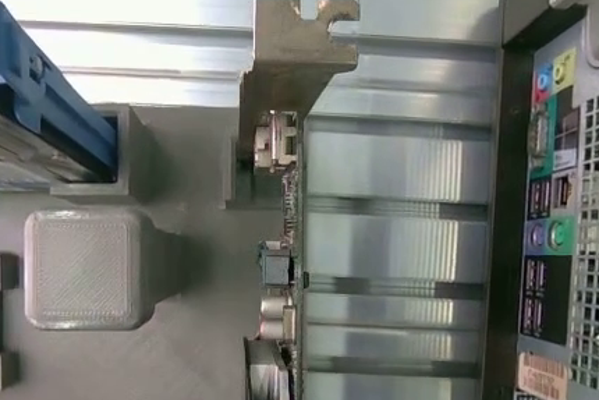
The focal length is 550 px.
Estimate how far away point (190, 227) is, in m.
0.267
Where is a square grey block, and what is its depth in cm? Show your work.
Pixel: (89, 268)
Edges: (103, 205), (103, 329)
Span in the image = 329 - 205 = 124 px
Physical span ≈ 2.9 cm
Depth = focal length × physical span / span in the image = 550 × 2.9 / 124 = 12.9 cm
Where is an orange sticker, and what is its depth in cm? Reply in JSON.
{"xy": [545, 377], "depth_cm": 23.3}
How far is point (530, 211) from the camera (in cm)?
25.2
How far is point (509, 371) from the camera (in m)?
0.258
